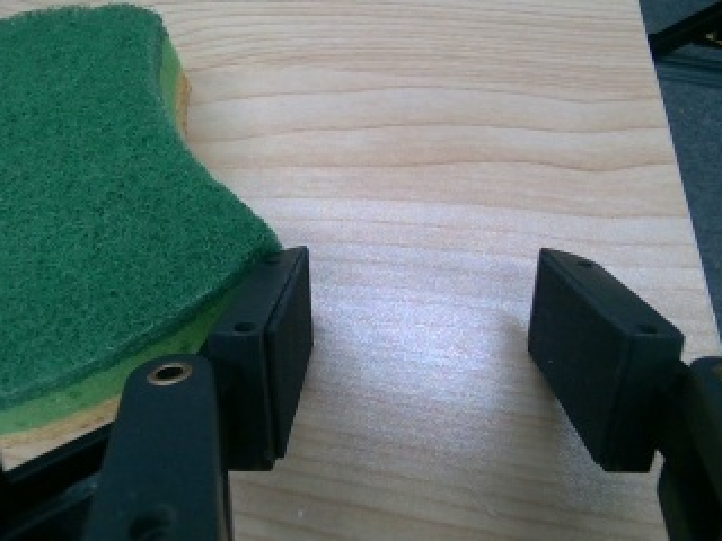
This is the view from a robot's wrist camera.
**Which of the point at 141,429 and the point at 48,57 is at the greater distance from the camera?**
the point at 48,57

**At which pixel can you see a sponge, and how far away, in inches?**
41,213, 3.8 inches

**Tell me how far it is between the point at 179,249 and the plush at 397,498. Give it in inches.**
not in this picture

